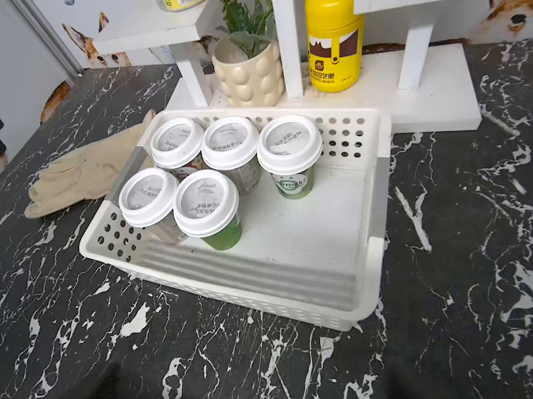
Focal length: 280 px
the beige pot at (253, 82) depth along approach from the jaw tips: 36 centimetres
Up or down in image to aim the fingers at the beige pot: up
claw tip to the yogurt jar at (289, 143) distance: 25 centimetres
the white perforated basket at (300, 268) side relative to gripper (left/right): right
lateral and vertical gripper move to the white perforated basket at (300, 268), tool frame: right: 5 centimetres, then down: 10 centimetres
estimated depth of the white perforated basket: 31 centimetres
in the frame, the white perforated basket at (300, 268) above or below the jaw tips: above
